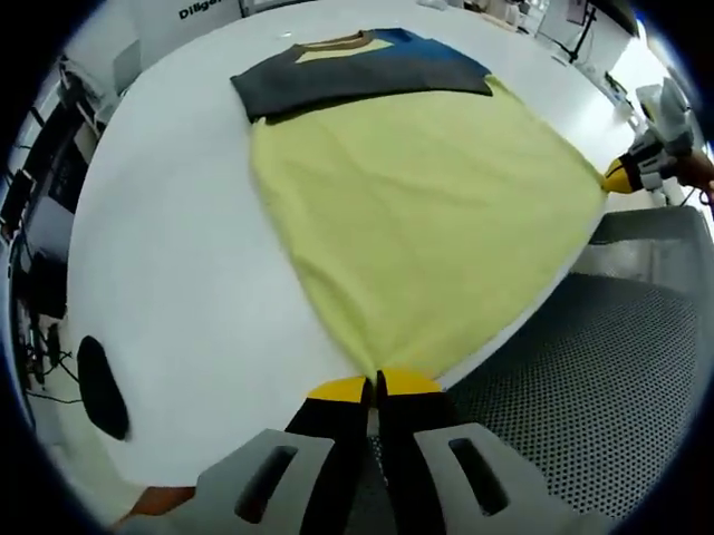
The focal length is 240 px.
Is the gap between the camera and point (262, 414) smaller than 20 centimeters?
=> Yes
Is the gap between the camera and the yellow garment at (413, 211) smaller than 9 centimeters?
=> No
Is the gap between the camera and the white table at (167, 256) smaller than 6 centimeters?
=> No
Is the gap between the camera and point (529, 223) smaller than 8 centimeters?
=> No
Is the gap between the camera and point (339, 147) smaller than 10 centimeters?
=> No
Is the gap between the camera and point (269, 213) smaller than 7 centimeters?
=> No
